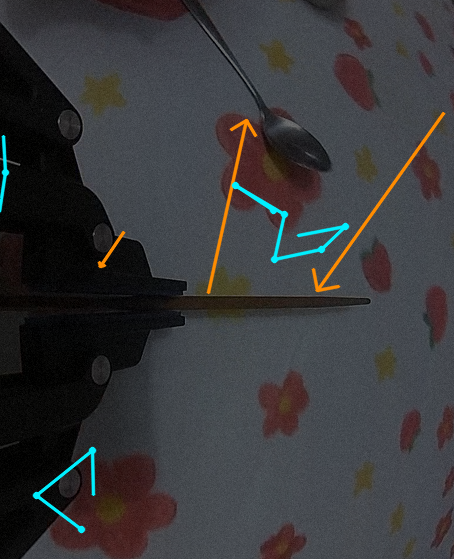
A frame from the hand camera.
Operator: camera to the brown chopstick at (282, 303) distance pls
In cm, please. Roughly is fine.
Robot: 17
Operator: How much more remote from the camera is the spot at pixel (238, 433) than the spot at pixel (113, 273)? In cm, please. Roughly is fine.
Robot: 7
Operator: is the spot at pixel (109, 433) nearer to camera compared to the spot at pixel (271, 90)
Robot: Yep.
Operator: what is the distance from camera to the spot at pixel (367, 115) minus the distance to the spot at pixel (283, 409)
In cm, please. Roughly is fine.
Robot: 6
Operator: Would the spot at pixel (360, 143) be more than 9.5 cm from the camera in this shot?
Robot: Yep.
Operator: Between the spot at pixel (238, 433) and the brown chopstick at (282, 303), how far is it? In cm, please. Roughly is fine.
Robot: 7
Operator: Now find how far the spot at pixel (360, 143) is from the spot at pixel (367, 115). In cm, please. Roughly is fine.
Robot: 3
